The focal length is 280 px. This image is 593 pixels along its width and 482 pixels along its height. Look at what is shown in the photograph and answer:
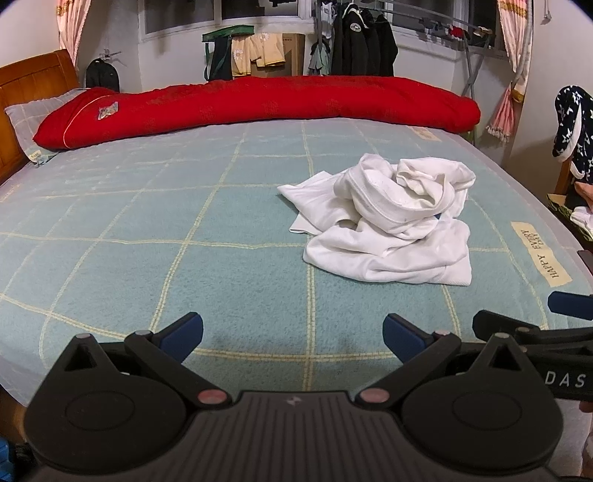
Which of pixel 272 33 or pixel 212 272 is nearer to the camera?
pixel 212 272

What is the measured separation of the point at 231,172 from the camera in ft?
1.63

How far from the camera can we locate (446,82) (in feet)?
6.86

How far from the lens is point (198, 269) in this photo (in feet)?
0.99

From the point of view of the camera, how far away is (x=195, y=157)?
577 millimetres

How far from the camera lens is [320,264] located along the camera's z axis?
0.969 ft

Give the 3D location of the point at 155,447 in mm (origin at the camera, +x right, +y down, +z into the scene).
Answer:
(-27, 39, 39)

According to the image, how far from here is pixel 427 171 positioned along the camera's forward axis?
0.31 m

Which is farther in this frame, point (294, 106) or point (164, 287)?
point (294, 106)

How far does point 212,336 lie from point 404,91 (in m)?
0.98

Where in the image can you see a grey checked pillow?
(26, 115)

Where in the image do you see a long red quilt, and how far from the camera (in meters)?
[259,104], 0.761 meters

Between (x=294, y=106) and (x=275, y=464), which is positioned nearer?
(x=275, y=464)

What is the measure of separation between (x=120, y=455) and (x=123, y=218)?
0.44m

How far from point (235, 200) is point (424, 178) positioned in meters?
0.27

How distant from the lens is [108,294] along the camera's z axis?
268 mm

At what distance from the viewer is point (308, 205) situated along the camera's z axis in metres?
0.35

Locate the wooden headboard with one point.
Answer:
(22,96)

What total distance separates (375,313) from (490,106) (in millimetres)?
2401

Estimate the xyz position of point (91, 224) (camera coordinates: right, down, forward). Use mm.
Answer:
(-344, -46, 377)
